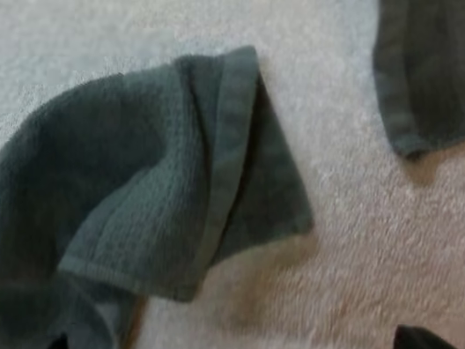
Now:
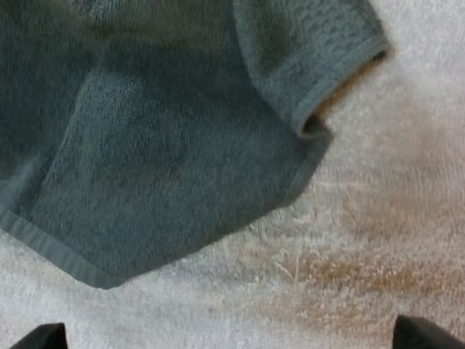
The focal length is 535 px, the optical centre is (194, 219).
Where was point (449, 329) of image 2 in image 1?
out of view
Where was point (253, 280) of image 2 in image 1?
out of view
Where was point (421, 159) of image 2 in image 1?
out of view
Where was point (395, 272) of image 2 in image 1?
out of view
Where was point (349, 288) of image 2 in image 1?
out of view
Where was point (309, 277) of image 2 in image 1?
out of view
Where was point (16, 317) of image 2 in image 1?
out of view
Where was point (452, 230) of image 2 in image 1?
out of view
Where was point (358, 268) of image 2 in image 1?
out of view
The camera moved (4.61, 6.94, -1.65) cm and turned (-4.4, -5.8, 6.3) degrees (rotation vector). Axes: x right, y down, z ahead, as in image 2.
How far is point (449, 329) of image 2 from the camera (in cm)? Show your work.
Same point in image 1: out of view, so can't triangulate
Depth ≈ 29.2 cm
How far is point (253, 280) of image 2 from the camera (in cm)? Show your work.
Same point in image 1: out of view, so can't triangulate
Depth ≈ 31.8 cm
